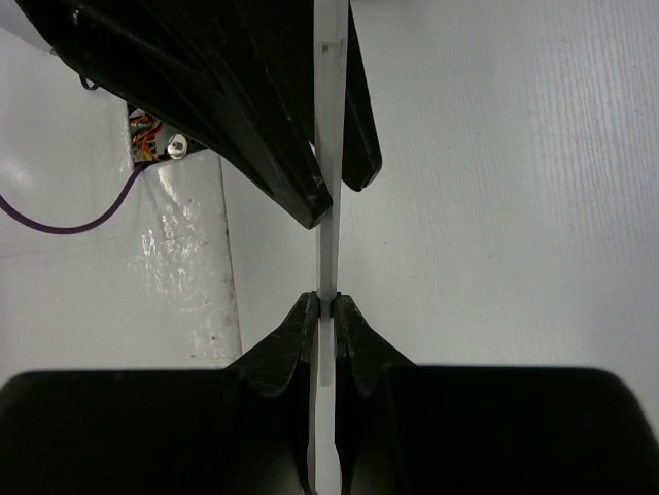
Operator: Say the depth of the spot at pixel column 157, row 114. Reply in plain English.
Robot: The spot at pixel column 157, row 114 is at a depth of 102 millimeters.
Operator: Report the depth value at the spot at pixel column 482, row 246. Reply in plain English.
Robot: Measured from the camera, the spot at pixel column 482, row 246 is 344 millimeters away.
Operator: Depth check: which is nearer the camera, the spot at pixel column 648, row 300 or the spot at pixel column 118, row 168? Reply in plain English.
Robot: Between the spot at pixel column 648, row 300 and the spot at pixel column 118, row 168, the one that comes first in depth is the spot at pixel column 648, row 300.
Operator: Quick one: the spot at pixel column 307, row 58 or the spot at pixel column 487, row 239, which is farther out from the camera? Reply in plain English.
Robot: Measured from the camera, the farther of the spot at pixel column 487, row 239 and the spot at pixel column 307, row 58 is the spot at pixel column 487, row 239.
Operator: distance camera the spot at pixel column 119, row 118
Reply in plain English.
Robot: The spot at pixel column 119, row 118 lies at roughly 509 millimeters from the camera.
